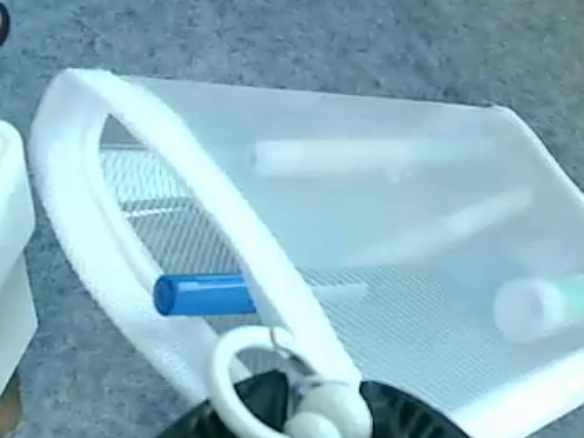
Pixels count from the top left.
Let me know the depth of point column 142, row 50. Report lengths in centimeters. Approximately 33.4 centimeters
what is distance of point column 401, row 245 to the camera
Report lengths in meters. Approximately 0.273 meters
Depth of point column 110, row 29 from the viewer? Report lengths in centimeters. Approximately 33.8 centimeters
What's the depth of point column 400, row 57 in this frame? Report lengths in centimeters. Approximately 36.7 centimeters
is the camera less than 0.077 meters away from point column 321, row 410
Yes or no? No
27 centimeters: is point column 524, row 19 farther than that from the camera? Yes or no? Yes
